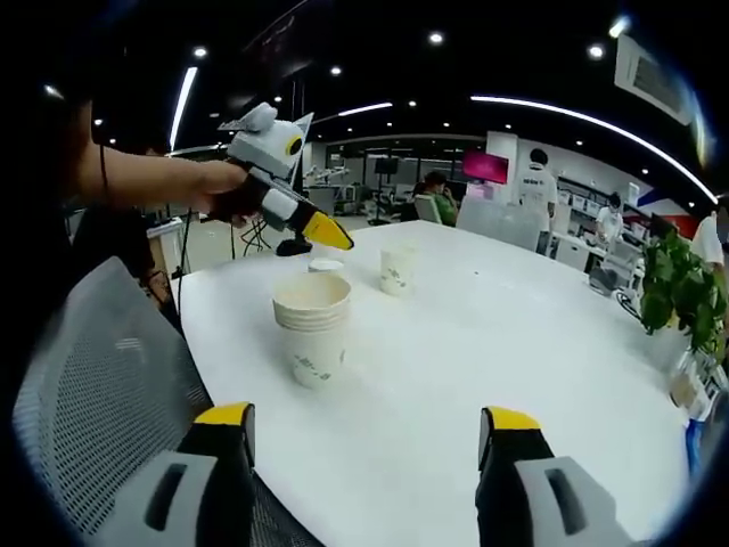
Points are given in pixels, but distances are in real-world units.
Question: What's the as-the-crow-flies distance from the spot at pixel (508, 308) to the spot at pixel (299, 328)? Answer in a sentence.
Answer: My estimate is 414 mm.

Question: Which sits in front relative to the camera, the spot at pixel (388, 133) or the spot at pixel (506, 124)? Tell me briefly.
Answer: Looks like the spot at pixel (506, 124).

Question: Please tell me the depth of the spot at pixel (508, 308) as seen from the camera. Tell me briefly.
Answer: Around 420 mm.

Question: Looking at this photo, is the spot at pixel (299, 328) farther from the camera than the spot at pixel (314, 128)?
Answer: no

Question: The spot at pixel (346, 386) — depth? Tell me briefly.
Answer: 244 mm, roughly.

